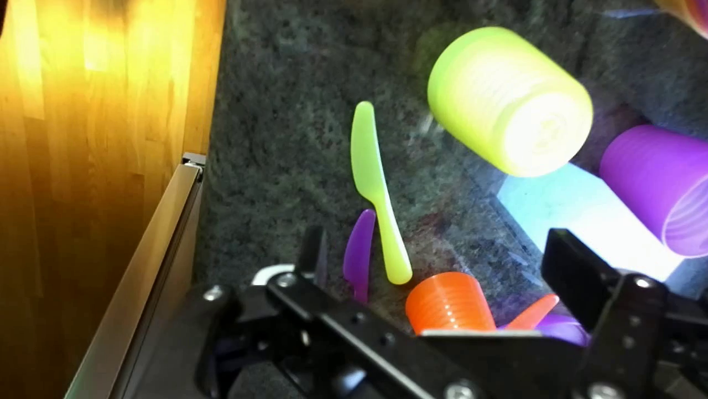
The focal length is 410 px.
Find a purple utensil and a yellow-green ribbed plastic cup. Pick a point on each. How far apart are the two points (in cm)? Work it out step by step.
Purple utensil: at (357, 252), depth ≈ 34.5 cm
Yellow-green ribbed plastic cup: at (510, 103), depth ≈ 20.6 cm
Difference across the image ≈ 12.1 cm
Depth difference = 34.5 − 20.6 = 13.9 cm
Total distance = √(difference across the image² + depth difference²) = √(12.1² + 13.9²) = 18.4 cm
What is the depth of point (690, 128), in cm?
32.8
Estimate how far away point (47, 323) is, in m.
1.521
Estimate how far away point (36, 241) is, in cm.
132.6
